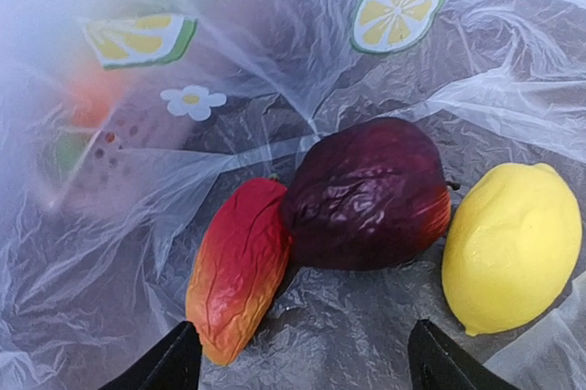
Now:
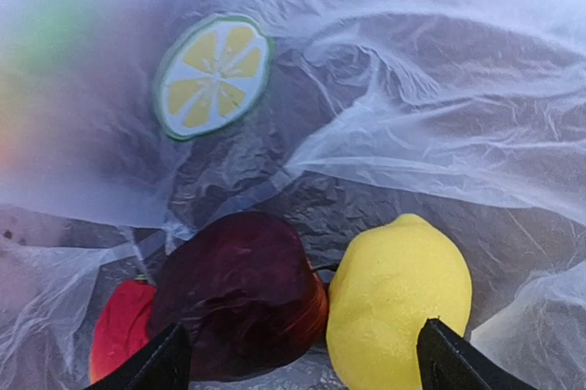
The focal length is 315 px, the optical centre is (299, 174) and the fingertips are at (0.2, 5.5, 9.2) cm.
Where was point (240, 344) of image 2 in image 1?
[374, 219]
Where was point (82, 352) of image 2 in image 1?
[177, 257]
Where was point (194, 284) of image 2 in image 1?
[344, 159]
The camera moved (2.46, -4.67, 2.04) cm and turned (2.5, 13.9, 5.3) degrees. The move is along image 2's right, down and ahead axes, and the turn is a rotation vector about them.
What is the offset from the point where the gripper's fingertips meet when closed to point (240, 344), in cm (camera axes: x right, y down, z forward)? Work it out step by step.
In image 1: (374, 219)
Lens distortion: too large to triangulate
Estimated depth ≈ 10.6 cm
Right of the camera ≈ -2.2 cm
Down from the camera ≈ 6.4 cm
From the fingertips = (right, down, depth) − fingertips = (-2.2, 6.4, 10.6) − (0.2, 5.5, 9.2) = (-2.4, 0.9, 1.4) cm
Between the fingers? maybe
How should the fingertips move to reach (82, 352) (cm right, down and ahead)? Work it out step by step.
In image 1: (177, 257)
Lens distortion: too large to triangulate
Estimated depth ≈ 15.9 cm
Right of the camera ≈ -15.2 cm
Down from the camera ≈ 12.5 cm
From the fingertips = (right, down, depth) − fingertips = (-15.2, 12.5, 15.9) − (0.2, 5.5, 9.2) = (-15.4, 7.0, 6.7) cm
Between the fingers? no
